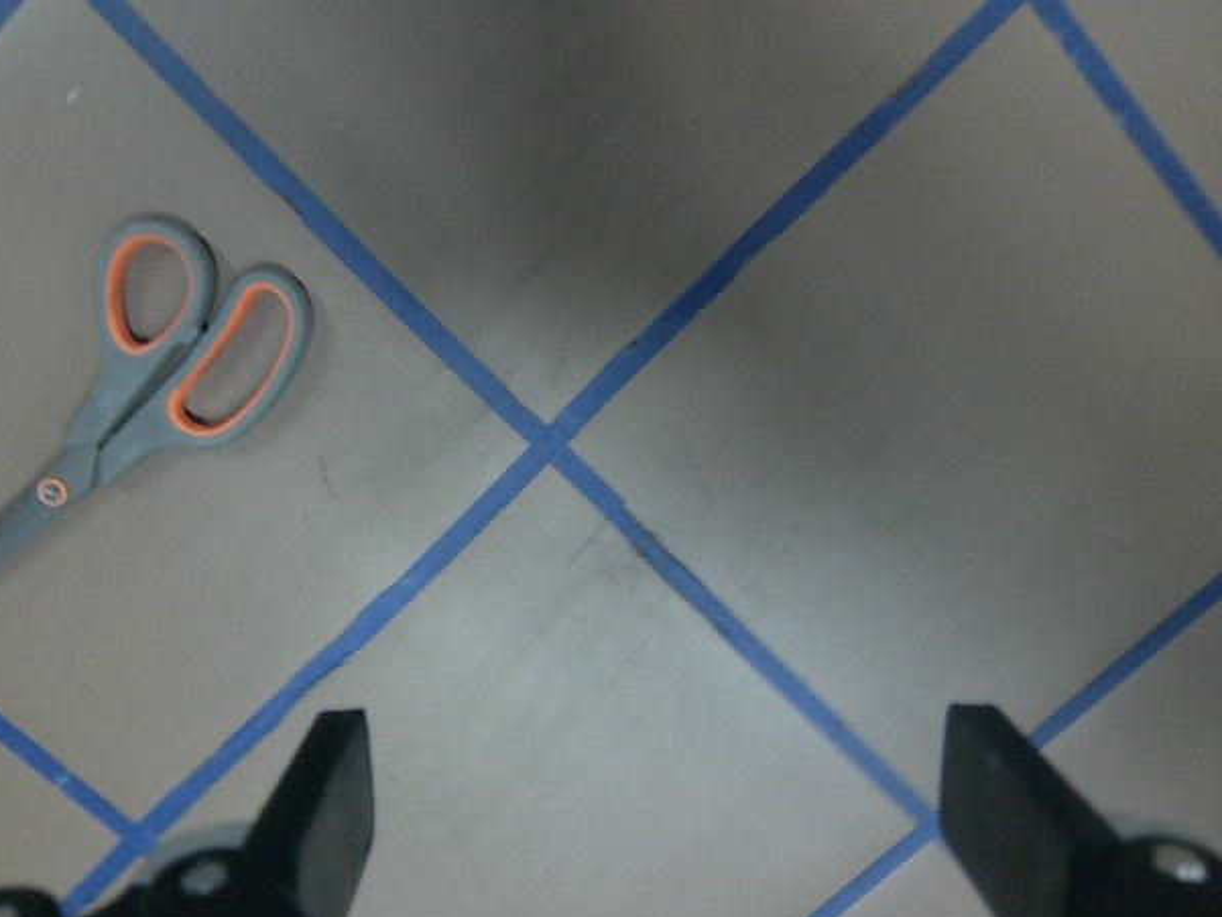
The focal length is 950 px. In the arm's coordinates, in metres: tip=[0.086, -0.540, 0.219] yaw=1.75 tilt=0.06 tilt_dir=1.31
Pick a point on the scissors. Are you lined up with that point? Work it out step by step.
Scissors: at (135, 415)
Spot straight below the gripper: (601, 457)
Gap right in the picture ≈ -0.174 m
Gap up in the picture ≈ 0.022 m
Picture right, in the arm's axes = (cos(yaw), sin(yaw)) = (cos(1.75), sin(1.75)) = (-0.178, 0.984)
Picture up, in the arm's axes = (-sin(yaw), cos(yaw)) = (-0.984, -0.178)
Move = gap right × picture right + gap up × picture up = -0.174 × (-0.178, 0.984) + 0.022 × (-0.984, -0.178) = (0.009, -0.175) m
Goal = tip + move = (0.086, -0.540) + (0.009, -0.175) = (0.095, -0.715) m
Length of the move = √(0.009² + (-0.175)²) = 0.175 m
Lined up (within 0.02 m)? 0.175 ≥ 0.02, so no
